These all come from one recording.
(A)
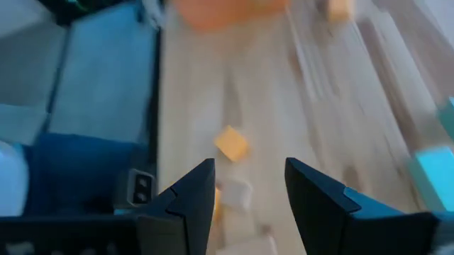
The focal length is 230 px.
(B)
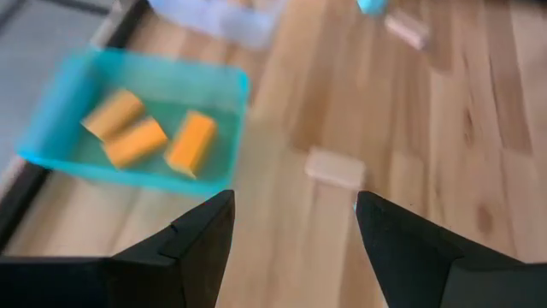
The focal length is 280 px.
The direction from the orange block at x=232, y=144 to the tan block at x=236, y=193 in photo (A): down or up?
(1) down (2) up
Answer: 1
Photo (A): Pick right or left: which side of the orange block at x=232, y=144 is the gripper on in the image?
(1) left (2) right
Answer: 2
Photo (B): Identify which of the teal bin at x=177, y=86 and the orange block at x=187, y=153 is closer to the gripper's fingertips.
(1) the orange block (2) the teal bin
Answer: 1
